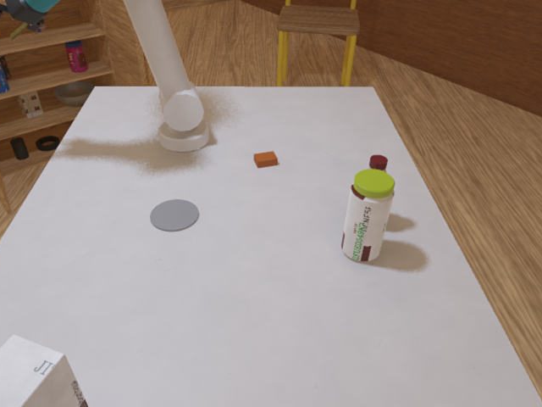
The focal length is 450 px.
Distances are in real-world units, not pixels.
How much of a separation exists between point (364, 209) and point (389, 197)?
4.1 cm

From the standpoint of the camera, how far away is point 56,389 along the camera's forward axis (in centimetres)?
39.0

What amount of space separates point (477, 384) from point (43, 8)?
0.896m

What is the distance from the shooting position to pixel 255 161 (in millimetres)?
999

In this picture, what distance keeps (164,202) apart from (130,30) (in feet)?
3.849

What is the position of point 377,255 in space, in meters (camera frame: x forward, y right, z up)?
(0.771, 0.182, -0.089)

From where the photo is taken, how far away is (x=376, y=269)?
0.760m

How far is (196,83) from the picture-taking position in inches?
112.45

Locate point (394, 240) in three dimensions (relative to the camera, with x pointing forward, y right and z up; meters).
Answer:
(0.817, 0.224, -0.067)

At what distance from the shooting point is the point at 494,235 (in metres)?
1.794

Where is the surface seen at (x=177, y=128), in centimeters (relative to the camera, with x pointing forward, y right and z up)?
(99.7, -20.8, 16.7)

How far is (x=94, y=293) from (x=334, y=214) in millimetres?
451

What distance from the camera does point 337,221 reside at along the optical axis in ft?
2.801

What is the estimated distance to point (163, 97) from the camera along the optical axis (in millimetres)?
980

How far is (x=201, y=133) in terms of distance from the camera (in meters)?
1.031

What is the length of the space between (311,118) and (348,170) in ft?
0.819

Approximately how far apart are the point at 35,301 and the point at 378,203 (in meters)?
0.548

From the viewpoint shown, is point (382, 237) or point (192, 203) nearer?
point (382, 237)

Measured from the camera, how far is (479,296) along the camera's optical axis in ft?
2.362
